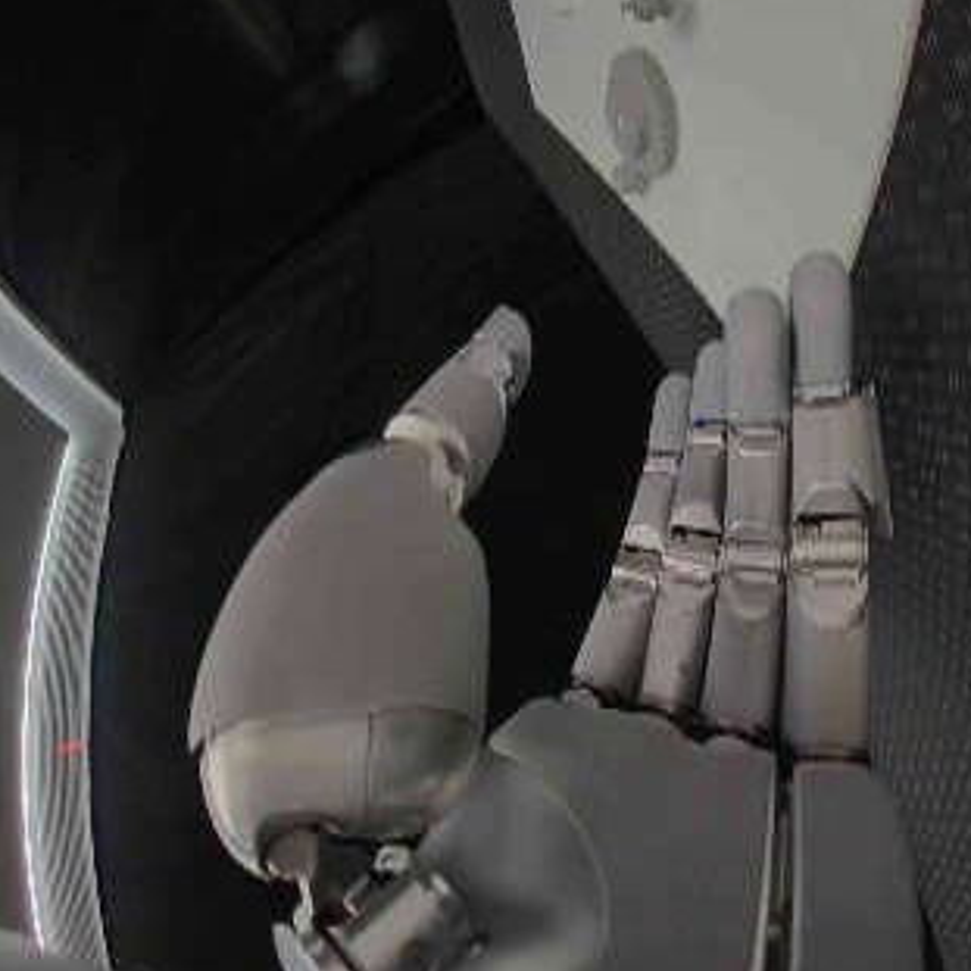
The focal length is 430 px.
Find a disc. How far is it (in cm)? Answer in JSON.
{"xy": [638, 113], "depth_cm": 19.0}
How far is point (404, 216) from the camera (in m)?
1.03
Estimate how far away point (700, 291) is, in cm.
24.8
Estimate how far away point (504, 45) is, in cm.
38.5
